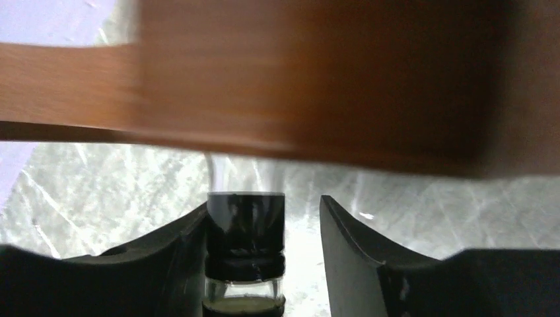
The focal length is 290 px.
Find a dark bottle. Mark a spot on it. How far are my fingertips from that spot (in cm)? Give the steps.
Where the fingertips would meet: at (274, 193), depth: about 14.9 cm
Dark bottle: at (245, 261), depth: about 10.3 cm
Forward = object depth - fingertip depth = 10.3 - 14.9 = -4.6 cm
Right of the fingertips: about -0.8 cm
Down from the fingertips: about 1.9 cm
Straight-line distance = sqrt(forward^2 + right^2 + down^2) = sqrt((-4.6)^2 + (-0.8)^2 + 1.9^2) = 5.0 cm
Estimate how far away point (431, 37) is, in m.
0.15
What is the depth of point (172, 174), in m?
0.23
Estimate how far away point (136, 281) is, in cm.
5.5
